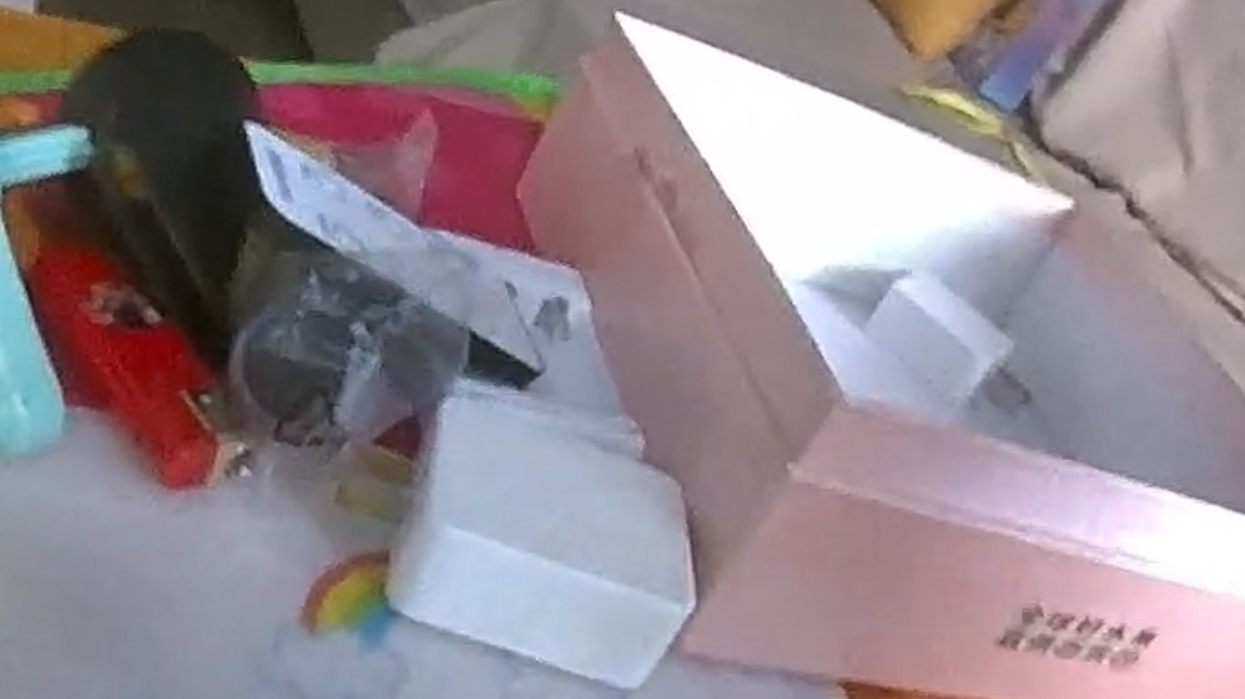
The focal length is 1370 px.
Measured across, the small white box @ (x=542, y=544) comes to 56 mm.
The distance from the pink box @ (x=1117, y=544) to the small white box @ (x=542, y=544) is 133 mm.
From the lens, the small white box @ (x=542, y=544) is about 250 mm away.
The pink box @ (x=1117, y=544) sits 282 mm from the camera.
